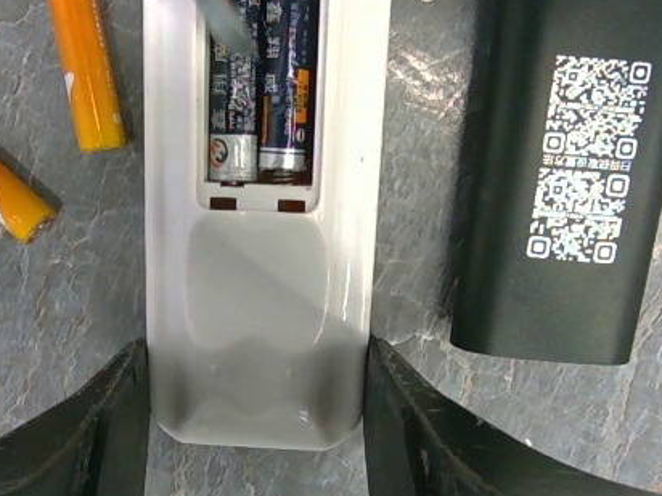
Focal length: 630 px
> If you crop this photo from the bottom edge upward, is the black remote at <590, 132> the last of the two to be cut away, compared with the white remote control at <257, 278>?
Yes.
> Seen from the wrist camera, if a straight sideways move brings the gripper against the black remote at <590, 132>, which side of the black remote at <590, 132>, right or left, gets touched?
Left.
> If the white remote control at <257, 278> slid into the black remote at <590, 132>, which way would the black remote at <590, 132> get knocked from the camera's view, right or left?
Right.
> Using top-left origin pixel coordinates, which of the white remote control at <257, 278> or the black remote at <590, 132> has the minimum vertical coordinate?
The black remote.
